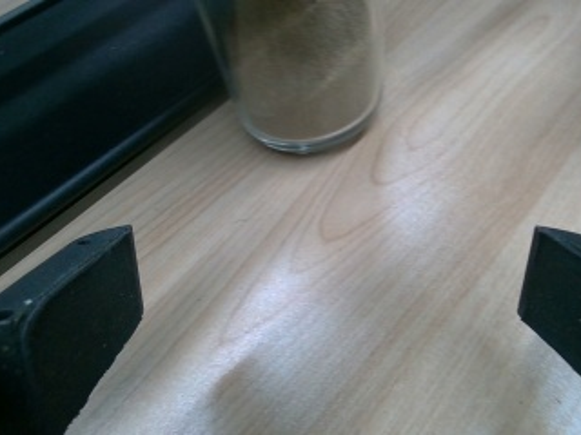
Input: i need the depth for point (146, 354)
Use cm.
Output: 12.0 cm
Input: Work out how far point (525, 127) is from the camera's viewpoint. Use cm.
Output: 14.4 cm
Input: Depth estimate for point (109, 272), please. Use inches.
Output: 3.2 in
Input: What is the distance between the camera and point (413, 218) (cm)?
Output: 13.1 cm
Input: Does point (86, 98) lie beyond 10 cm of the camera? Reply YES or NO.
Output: YES
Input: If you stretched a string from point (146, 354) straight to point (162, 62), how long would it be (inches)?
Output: 6.0 in
